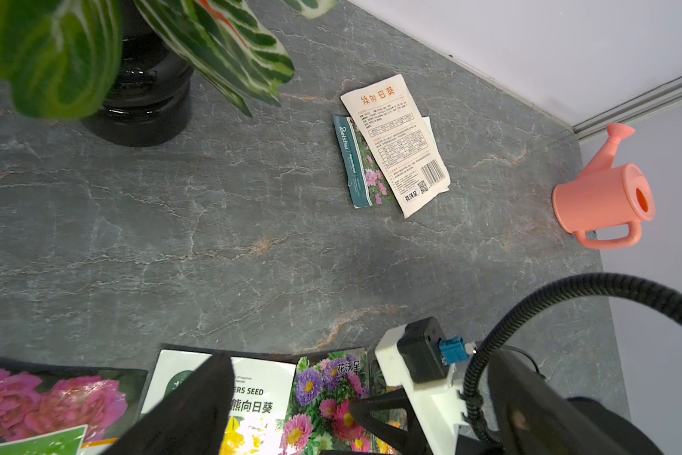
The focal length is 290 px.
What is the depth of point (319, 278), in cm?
31.4
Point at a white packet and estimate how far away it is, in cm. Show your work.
Position in the image: (381, 107)
Edge pixels: (370, 85), (431, 198)
Apparent size = √((431 - 370)² + (198 - 85)²) = 128 px
Physical size ≈ 17.1 cm
Depth = focal length · physical size / apparent size = 290 · 17.1 / 128 = 38.7 cm
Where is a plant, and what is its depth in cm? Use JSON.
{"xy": [52, 7], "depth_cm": 6.8}
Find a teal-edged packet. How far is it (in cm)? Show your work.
Position in the image: (370, 189)
Edge pixels: (351, 118), (375, 204)
Apparent size = √((375 - 351)² + (204 - 118)²) = 89 px
Physical size ≈ 11.0 cm
Depth = focal length · physical size / apparent size = 290 · 11.0 / 89 = 35.8 cm
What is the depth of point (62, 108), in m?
0.075
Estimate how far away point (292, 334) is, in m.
0.288
